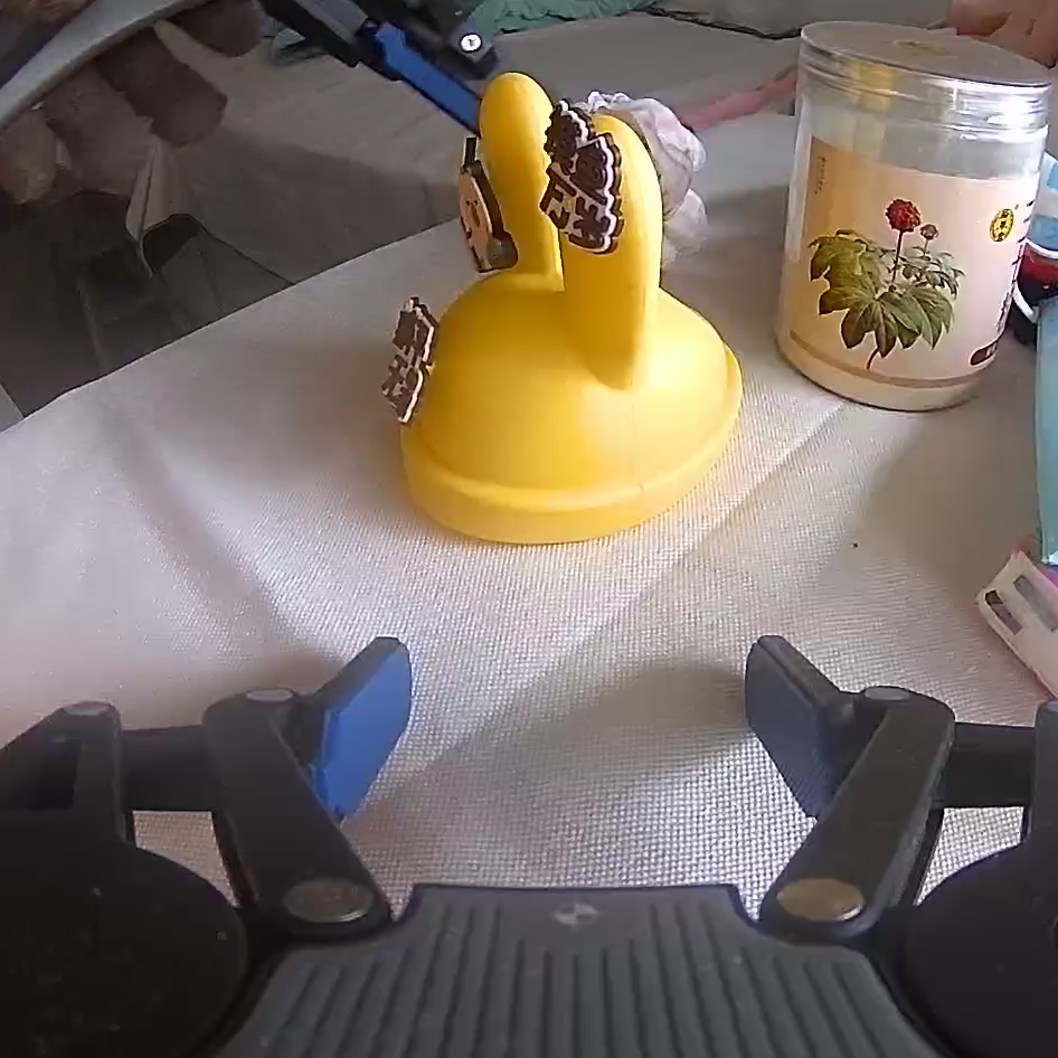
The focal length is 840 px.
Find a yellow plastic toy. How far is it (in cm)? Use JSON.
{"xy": [579, 398], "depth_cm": 18.6}
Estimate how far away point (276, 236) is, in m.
0.872
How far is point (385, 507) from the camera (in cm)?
21.3
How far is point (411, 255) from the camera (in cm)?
32.6
